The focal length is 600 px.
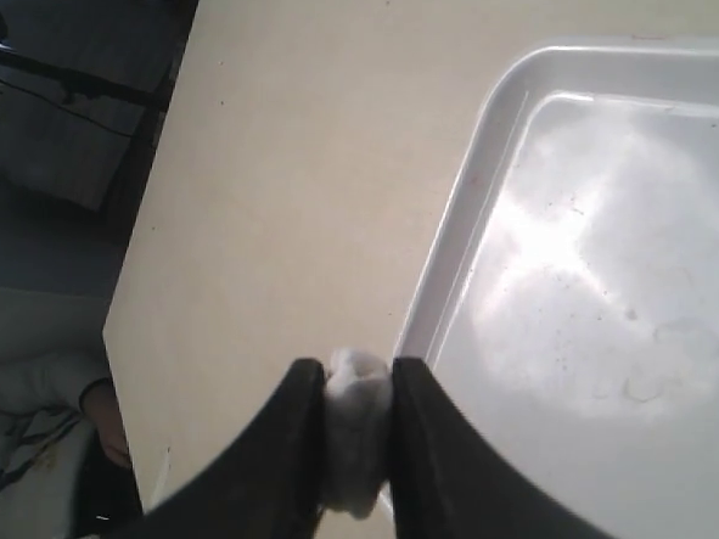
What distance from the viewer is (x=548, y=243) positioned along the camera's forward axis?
216 mm

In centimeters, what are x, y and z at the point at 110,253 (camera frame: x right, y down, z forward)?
(-79.1, -5.1, 191.7)

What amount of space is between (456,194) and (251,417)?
9.05 inches

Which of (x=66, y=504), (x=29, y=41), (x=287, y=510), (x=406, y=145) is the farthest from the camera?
(x=29, y=41)

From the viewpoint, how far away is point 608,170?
0.20 meters

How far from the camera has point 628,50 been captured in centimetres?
18.8

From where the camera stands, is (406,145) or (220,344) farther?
(220,344)

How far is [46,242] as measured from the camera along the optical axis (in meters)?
1.85

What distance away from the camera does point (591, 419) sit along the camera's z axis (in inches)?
7.45

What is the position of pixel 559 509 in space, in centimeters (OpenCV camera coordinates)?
(2.3, 2.8, 7.1)

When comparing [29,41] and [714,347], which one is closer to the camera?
[714,347]

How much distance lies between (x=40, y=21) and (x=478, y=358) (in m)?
2.06

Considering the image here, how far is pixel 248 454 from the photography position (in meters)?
0.08

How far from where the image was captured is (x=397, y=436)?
10.3 centimetres

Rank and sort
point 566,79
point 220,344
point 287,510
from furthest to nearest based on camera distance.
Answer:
1. point 220,344
2. point 566,79
3. point 287,510

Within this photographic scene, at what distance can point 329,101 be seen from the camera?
39.4 cm

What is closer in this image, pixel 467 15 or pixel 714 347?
pixel 714 347

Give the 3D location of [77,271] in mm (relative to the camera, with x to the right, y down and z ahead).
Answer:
(-841, 6, 1806)

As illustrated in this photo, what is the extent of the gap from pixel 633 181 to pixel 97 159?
196.4 cm

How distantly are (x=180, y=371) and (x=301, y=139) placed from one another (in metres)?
0.25

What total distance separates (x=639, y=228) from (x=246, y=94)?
1.423 feet

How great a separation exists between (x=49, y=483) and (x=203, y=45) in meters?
0.90

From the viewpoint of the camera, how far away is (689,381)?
0.17 metres
